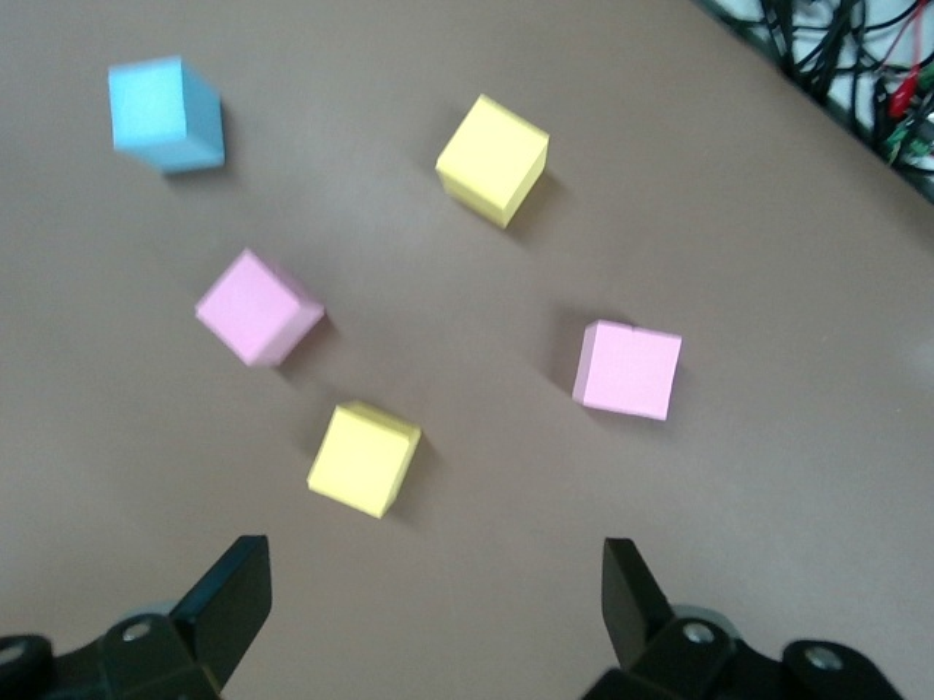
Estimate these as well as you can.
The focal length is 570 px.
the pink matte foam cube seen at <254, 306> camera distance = 431 millimeters
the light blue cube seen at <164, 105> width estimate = 83 millimeters
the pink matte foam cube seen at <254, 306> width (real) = 79 millimeters
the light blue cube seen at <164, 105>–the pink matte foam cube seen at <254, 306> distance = 174 millimeters
